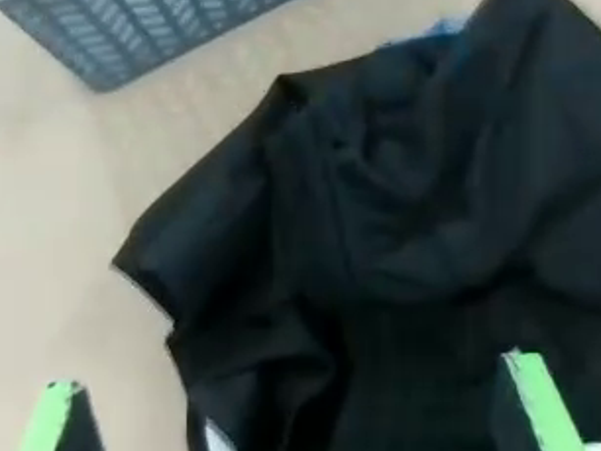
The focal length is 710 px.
A string stretched from the spot at pixel <199, 24> to the spot at pixel <38, 12> would measure 10.8 cm.
Measured point to point, the spot at pixel <578, 332> and the spot at pixel <311, 122> are 14.2 cm apart.
Measured point to point, the spot at pixel <556, 297> and the spot at pixel <336, 375> are 9.5 cm apart.
The scene depth at the spot at pixel <578, 332> is 27.0 cm.
Measured from the camera, the spot at pixel <38, 12> is 34.4 cm away.
Judging by eye, the spot at pixel <95, 265> is 40.7 cm from the camera.
The distance from the camera to the spot at pixel <311, 122> comes out to 30.6 cm.
